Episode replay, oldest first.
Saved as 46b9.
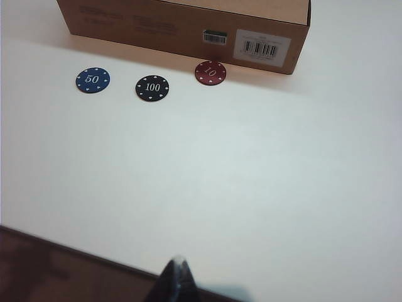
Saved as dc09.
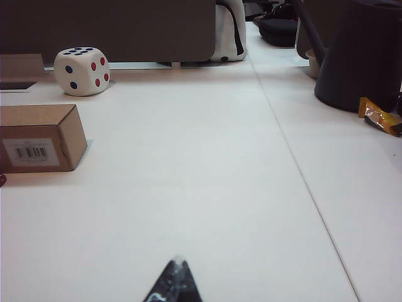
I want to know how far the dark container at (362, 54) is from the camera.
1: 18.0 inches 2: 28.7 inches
1
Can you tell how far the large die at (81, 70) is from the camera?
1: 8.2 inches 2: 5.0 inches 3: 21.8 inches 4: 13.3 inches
3
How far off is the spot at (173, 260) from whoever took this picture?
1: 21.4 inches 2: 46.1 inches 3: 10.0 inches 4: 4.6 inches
3
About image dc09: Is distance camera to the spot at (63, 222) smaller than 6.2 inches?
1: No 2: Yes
1
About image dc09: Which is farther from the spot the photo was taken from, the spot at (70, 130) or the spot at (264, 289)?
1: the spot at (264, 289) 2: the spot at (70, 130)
2
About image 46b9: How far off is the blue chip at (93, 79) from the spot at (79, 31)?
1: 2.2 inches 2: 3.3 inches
2
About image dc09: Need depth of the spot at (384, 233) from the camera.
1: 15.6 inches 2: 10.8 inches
2
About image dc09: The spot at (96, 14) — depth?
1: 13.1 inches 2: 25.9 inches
2
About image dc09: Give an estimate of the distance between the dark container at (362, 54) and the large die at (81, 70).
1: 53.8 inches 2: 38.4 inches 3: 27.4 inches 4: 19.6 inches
4
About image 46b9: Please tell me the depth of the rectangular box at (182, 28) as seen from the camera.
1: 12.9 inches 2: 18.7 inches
1
